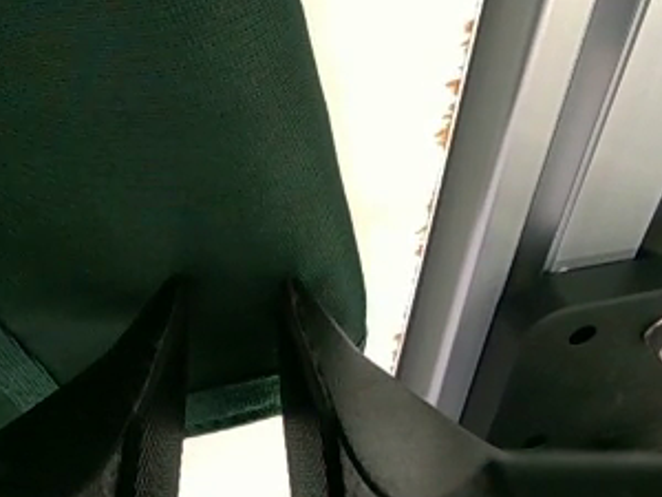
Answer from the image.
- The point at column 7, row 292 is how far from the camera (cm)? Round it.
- 13 cm.
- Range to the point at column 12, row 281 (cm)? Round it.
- 13 cm.
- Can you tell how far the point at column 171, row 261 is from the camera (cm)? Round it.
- 14 cm.
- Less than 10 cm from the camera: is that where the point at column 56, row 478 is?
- Yes.
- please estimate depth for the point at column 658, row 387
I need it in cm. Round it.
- 22 cm.
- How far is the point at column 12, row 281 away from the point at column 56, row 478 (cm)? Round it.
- 7 cm.
